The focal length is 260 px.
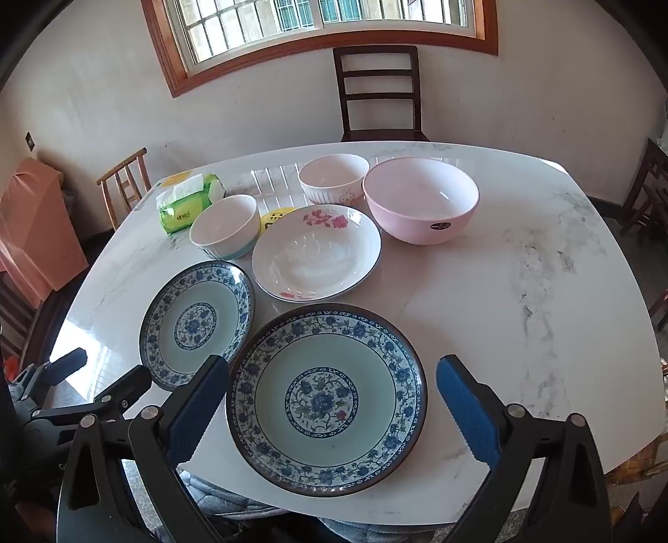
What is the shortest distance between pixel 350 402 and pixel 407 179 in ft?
1.00

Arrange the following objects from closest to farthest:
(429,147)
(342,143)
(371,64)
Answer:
(429,147) → (342,143) → (371,64)

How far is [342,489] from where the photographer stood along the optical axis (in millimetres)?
168

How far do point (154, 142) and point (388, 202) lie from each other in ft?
4.96

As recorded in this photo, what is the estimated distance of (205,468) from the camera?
0.20 meters

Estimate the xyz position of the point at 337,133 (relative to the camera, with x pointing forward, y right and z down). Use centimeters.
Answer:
(104.5, 2.4, -69.6)

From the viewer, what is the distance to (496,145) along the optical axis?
0.95m

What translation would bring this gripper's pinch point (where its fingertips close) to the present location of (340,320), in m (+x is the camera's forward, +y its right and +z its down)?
(0.146, 0.007, 0.002)

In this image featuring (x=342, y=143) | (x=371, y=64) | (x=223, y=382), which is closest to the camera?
(x=223, y=382)

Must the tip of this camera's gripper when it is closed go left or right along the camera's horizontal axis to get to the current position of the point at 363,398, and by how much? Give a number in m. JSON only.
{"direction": "right", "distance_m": 0.029}

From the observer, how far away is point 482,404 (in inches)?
2.66

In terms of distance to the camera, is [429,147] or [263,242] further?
[429,147]

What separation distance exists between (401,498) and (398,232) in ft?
0.94

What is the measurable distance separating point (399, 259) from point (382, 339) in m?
0.12

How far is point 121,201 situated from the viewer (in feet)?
3.64

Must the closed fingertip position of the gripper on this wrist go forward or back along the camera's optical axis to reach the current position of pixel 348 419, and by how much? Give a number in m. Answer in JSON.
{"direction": "forward", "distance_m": 0.092}

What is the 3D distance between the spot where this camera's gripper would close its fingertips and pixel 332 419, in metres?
0.13

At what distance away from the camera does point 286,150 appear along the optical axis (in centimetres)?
61.0

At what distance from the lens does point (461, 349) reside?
9.68 inches

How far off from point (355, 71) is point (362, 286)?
3.250 ft

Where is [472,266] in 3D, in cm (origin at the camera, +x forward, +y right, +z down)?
(30.6, 18.7, -2.4)

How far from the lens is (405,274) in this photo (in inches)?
12.42

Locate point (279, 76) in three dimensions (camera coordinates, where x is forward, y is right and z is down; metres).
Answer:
(0.835, -0.231, -0.908)

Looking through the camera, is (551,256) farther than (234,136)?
No

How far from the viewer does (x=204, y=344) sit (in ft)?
0.96

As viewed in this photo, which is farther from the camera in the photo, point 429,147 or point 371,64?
point 371,64

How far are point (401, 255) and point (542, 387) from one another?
24.9cm
